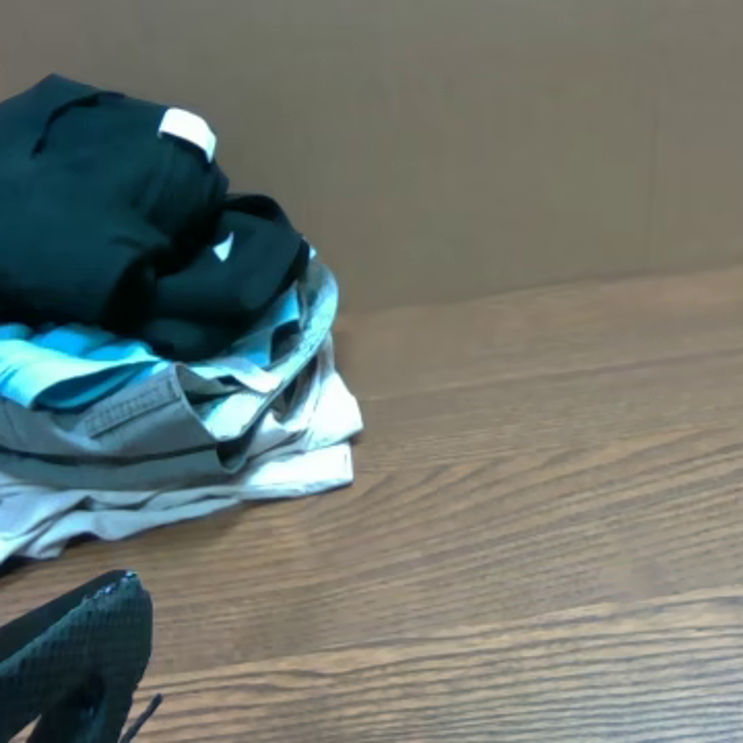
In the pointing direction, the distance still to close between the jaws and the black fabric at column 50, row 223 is 0.253 m.
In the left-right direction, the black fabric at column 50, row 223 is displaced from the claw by 0.207 m left.
